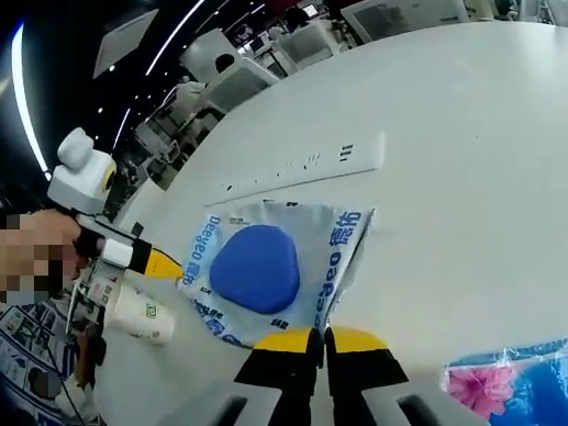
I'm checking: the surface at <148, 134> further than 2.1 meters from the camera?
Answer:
yep
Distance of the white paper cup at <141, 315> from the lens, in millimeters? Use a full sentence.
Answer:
The depth of the white paper cup at <141, 315> is 213 millimeters.
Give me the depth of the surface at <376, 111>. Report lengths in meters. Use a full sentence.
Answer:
The estimated depth of the surface at <376, 111> from the camera is 0.259 meters.
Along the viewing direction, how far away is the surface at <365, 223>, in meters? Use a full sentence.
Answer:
Looking through the camera, the surface at <365, 223> is about 0.160 meters away.
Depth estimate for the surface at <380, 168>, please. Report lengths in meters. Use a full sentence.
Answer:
The surface at <380, 168> has a depth from the camera of 0.194 meters.
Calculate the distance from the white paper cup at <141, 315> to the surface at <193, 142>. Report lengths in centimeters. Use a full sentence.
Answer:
distance from the white paper cup at <141, 315> to the surface at <193, 142> is roughly 465.1 centimeters
